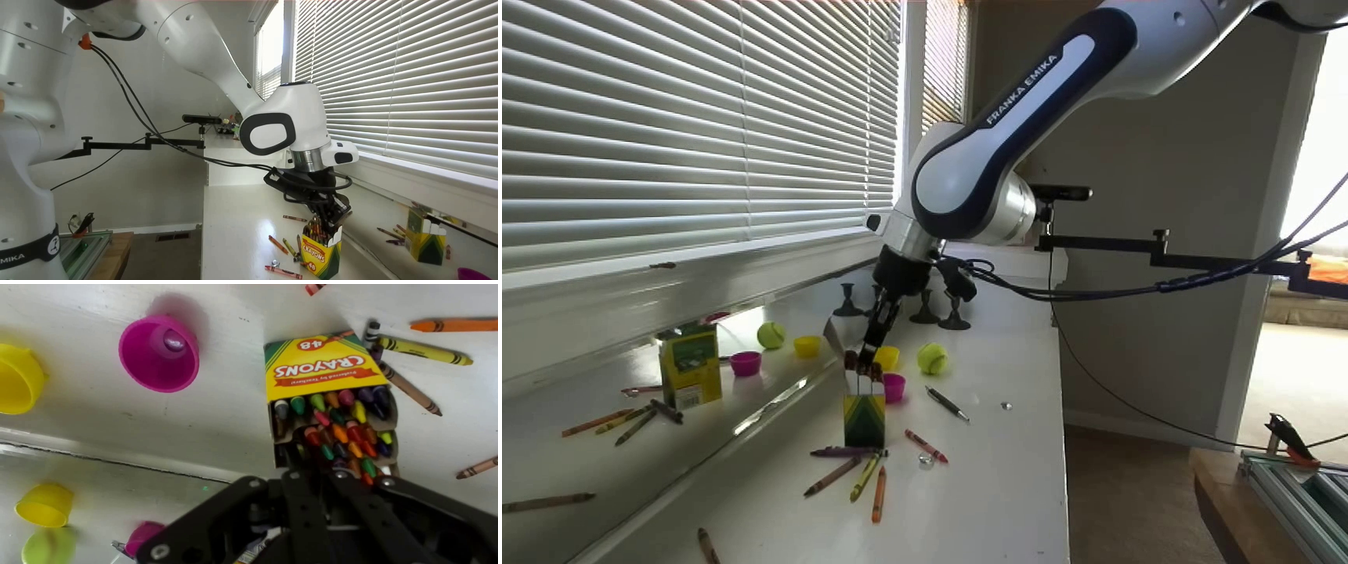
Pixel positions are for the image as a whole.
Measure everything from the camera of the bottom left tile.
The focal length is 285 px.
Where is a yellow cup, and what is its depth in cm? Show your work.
Pixel: (18, 379)
Endpoints: (24, 348), (24, 413)
Span in the image = 413 − 348 = 65 px
True span ≈ 5.5 cm
Distance = focal length × true span / span in the image = 285 × 5.5 / 65 = 24.1 cm
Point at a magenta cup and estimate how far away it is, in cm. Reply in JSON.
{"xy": [159, 354], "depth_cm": 24.0}
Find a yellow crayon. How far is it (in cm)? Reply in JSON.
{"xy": [426, 352], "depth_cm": 23.6}
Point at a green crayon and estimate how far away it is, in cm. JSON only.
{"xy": [368, 466], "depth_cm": 17.2}
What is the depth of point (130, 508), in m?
0.390
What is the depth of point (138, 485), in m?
0.357
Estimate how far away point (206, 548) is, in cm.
8.7
